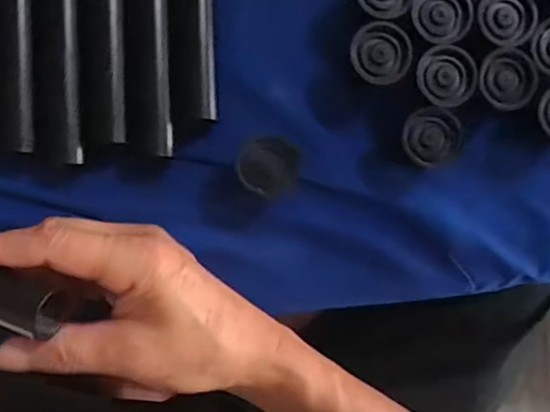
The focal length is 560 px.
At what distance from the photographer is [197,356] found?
0.269 metres

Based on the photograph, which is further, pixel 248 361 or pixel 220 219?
pixel 220 219

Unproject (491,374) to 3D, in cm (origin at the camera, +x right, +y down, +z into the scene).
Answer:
(17.1, 13.4, 44.7)

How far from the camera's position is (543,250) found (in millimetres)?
356

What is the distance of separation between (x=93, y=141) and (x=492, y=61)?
0.759 ft

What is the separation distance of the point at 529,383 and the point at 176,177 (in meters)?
0.954

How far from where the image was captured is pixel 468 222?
35.7cm

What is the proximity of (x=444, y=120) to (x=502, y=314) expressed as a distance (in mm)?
195

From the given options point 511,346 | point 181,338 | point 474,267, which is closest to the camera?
point 181,338

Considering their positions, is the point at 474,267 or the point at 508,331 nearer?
the point at 474,267

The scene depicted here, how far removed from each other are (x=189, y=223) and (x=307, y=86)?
0.362 ft

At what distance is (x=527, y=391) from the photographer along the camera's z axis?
1.066m

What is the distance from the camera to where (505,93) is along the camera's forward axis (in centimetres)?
32.4

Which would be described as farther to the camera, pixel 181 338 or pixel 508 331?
pixel 508 331

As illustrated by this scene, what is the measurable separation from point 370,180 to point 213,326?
141mm

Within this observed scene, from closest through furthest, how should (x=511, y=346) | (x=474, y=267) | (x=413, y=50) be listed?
(x=413, y=50)
(x=474, y=267)
(x=511, y=346)

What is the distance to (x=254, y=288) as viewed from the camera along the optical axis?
1.147 ft

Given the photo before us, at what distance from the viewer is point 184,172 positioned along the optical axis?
1.115 feet

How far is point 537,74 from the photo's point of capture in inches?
12.66

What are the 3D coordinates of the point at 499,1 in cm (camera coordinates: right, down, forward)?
(12.9, -11.8, 32.4)

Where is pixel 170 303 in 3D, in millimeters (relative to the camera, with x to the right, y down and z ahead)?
(-48, 45, 260)

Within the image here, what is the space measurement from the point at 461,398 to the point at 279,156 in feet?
0.890

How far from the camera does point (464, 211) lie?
1.171 feet
